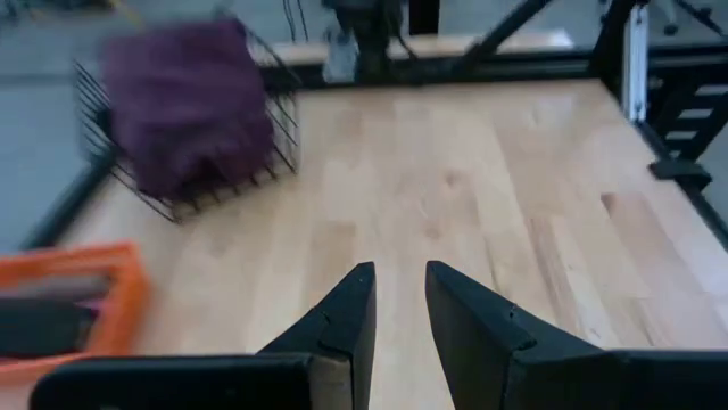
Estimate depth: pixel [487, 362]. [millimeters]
approx. 66 mm

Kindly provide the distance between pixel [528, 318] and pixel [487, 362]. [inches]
approx. 0.5 in

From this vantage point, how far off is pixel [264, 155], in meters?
approx. 0.445 m

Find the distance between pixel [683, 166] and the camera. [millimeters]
approx. 426 mm

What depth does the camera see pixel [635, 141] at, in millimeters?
approx. 472 mm

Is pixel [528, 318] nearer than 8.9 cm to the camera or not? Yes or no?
yes

